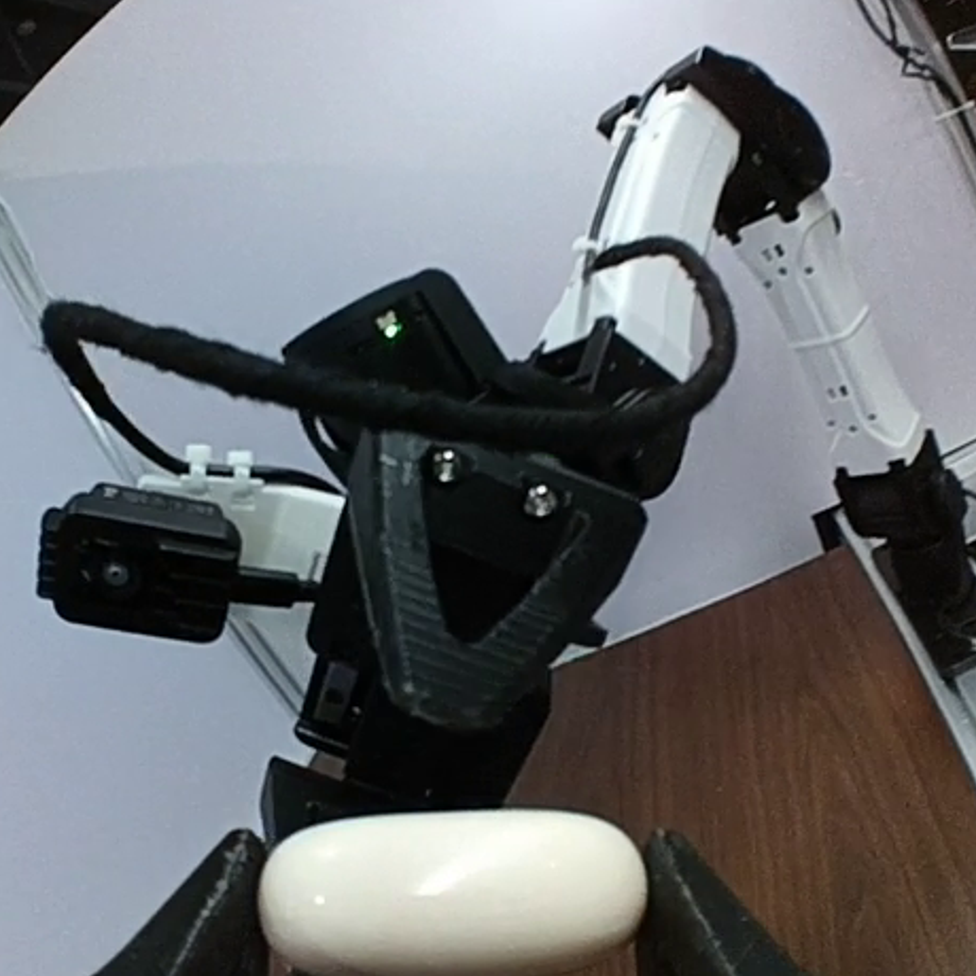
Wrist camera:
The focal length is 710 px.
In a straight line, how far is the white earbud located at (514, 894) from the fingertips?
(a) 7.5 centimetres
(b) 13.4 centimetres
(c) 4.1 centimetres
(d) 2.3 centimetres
d
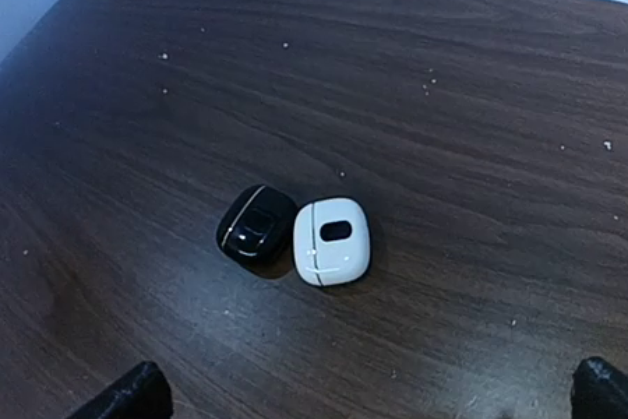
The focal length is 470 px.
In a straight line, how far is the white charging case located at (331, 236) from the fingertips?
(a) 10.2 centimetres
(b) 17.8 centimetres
b
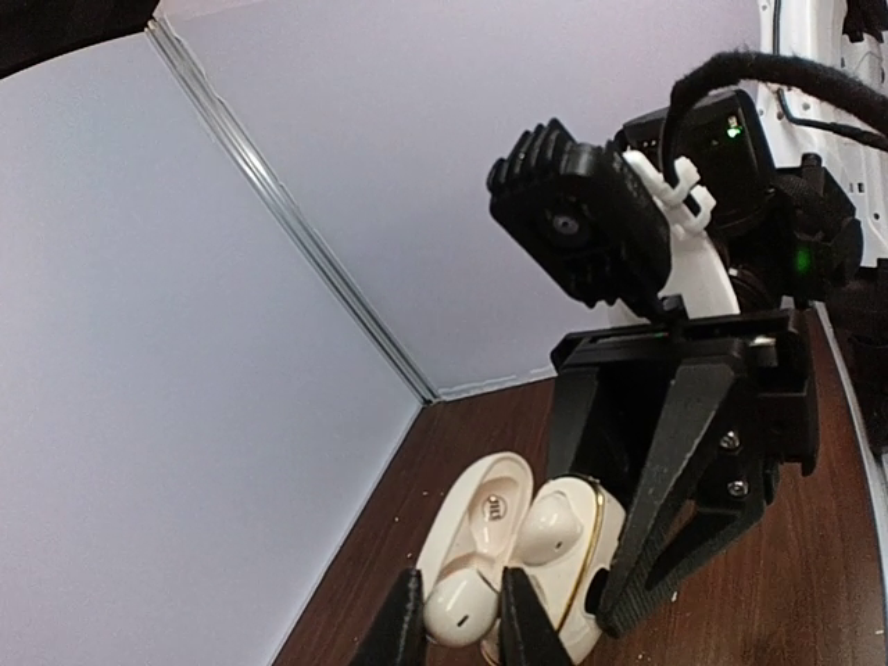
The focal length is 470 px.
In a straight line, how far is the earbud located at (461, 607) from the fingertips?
0.9 centimetres.
